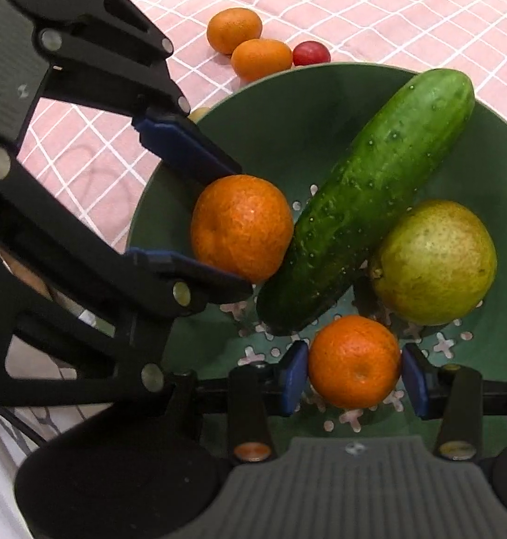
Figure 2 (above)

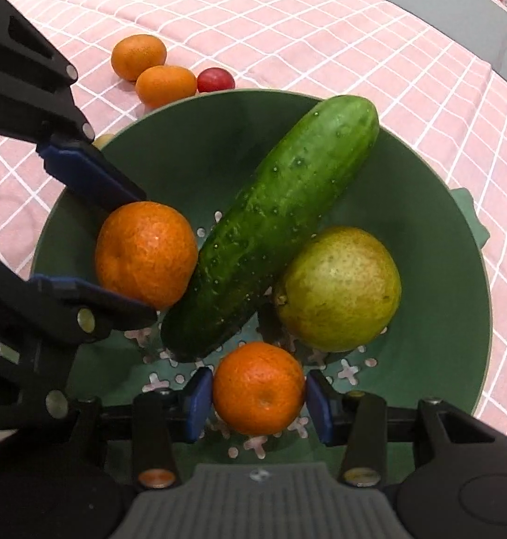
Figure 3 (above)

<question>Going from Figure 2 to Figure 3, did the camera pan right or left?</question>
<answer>Right.</answer>
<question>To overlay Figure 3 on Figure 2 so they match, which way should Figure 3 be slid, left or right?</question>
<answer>Right.</answer>
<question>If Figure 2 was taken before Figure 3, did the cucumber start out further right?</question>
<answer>Yes.</answer>
